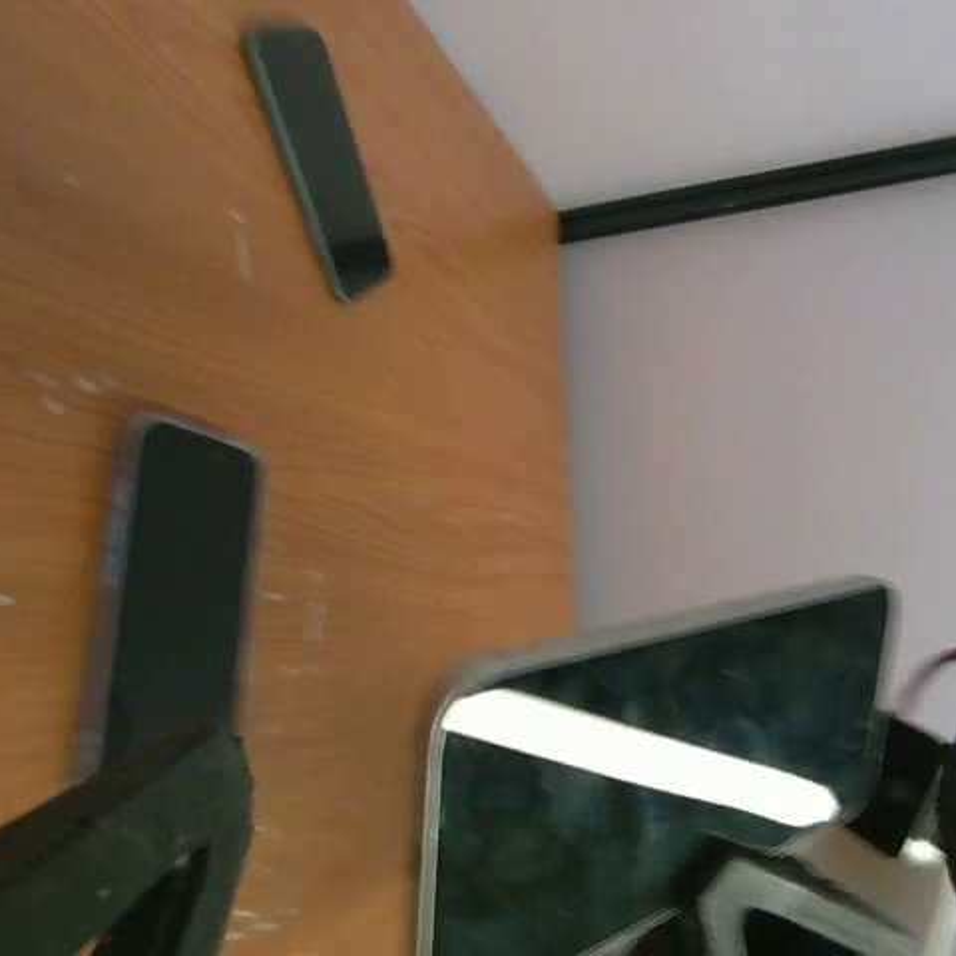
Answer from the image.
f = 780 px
the phone located at column 166, row 656 L-R distance from jaws: left: 0.169m
